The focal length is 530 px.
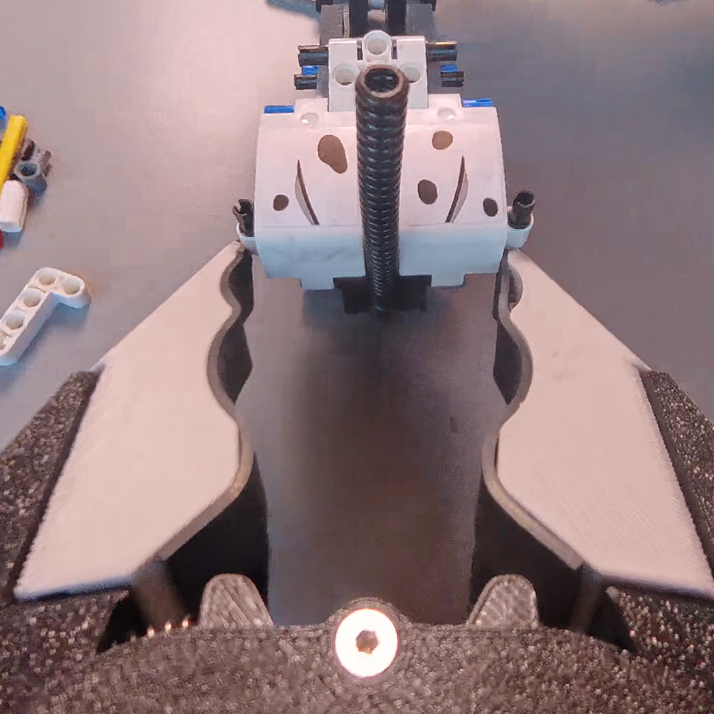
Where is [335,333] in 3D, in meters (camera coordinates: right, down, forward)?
(-0.007, -0.010, 0.185)

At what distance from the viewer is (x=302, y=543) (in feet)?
0.530

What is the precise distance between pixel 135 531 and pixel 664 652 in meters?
0.061

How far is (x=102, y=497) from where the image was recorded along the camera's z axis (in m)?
0.074

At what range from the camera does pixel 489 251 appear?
12.1 centimetres

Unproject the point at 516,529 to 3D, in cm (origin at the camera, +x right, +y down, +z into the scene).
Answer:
(2.1, 2.2, 7.2)

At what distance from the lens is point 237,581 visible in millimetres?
64

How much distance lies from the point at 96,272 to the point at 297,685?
0.161 m

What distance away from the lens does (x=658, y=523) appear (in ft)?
0.225

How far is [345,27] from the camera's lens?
0.229m

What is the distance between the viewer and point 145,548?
68 mm

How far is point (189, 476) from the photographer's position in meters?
0.076

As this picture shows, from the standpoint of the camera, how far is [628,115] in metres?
0.248

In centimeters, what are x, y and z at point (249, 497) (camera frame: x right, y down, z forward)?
(-1.4, 1.8, 7.5)
